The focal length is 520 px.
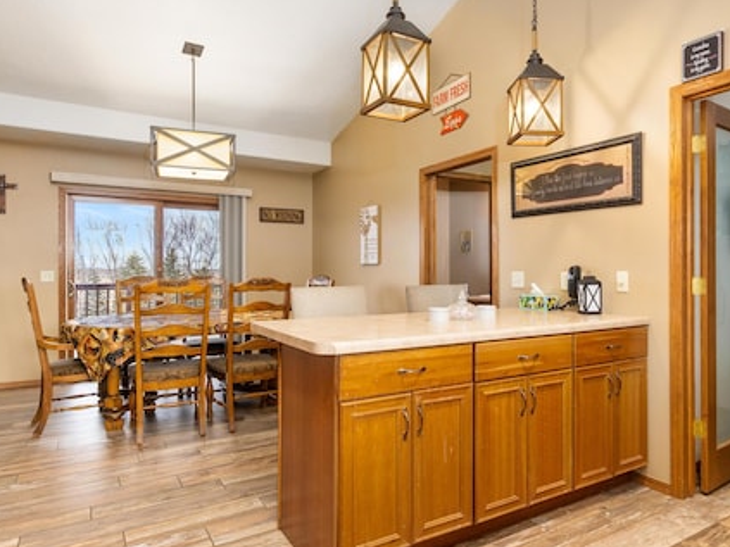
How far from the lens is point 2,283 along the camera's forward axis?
210 inches

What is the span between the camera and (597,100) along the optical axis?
2.88 m

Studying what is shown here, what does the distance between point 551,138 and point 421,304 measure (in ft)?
4.20

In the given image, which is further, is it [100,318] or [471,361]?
[100,318]

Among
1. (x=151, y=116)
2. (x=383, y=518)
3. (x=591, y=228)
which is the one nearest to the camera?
(x=383, y=518)

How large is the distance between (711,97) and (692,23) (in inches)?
15.3

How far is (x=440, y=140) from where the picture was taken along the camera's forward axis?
13.6 feet

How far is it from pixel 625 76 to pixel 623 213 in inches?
29.3

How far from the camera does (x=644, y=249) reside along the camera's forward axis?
2630 millimetres

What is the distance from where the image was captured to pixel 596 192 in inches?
113

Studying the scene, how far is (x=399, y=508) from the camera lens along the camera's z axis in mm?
1884

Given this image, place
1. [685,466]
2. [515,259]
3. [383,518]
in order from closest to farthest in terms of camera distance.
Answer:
1. [383,518]
2. [685,466]
3. [515,259]

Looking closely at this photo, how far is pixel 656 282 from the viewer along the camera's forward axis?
2.57 metres

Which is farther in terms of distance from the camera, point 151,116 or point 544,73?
point 151,116

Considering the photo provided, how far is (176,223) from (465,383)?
4.96 m

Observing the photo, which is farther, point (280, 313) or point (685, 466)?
point (280, 313)

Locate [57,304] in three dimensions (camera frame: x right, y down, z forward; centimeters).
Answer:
(-310, 32, 553)

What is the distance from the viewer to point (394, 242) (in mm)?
4863

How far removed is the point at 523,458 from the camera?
85.3 inches

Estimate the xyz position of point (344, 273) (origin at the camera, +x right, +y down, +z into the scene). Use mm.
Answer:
(-213, 2, 5901)

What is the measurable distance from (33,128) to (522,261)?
14.3ft

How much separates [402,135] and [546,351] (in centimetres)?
296

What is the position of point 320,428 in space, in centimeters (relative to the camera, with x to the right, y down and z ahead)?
(-16, 56, 188)
